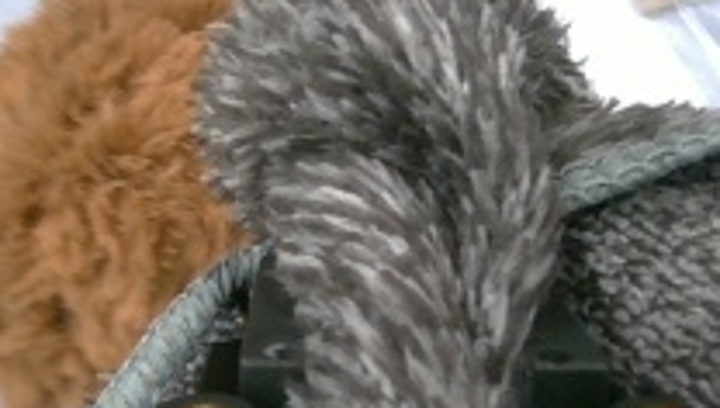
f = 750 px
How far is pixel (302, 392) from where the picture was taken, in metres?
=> 0.077
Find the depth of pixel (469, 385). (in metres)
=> 0.074
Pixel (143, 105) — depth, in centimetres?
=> 14.8
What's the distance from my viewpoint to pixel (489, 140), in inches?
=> 3.5
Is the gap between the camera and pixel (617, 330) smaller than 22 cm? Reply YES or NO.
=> YES
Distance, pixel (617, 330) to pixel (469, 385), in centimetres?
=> 4.0
